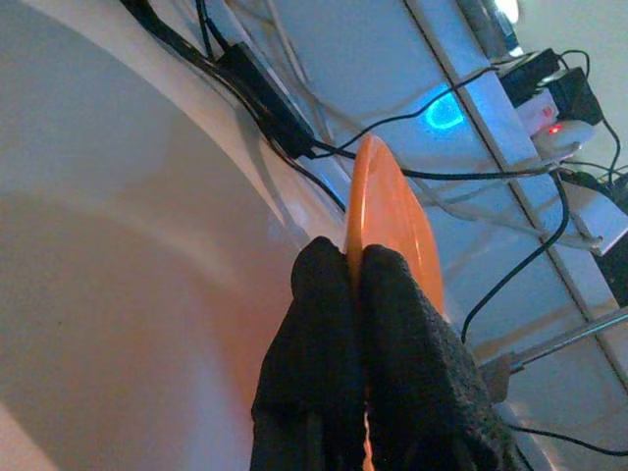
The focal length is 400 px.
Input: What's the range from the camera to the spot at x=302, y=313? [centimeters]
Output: 6.9
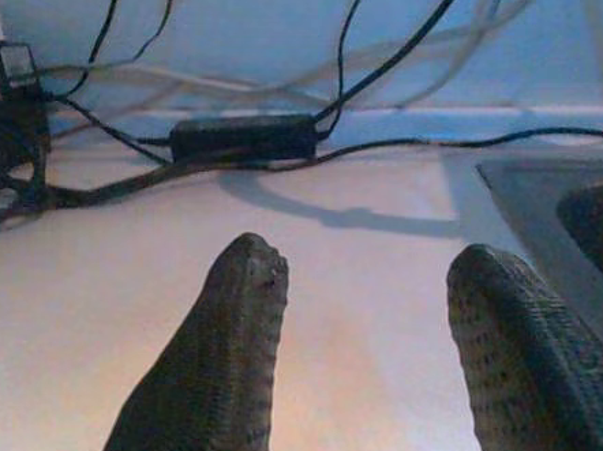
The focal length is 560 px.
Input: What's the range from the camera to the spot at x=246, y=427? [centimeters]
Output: 6.3
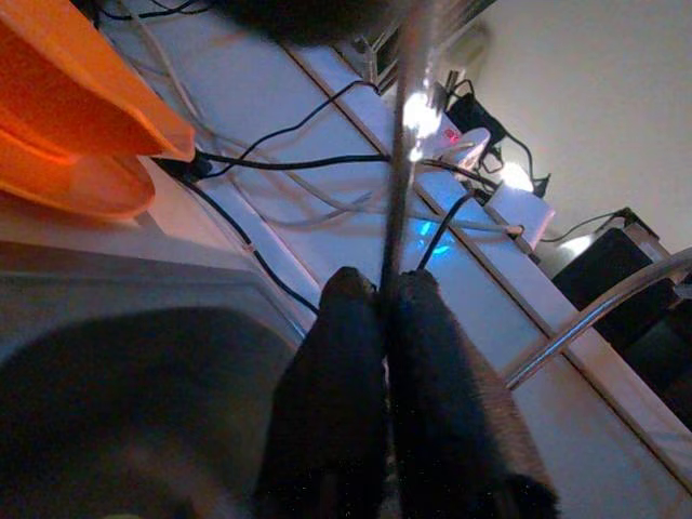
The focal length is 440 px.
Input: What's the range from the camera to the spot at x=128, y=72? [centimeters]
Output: 32.9
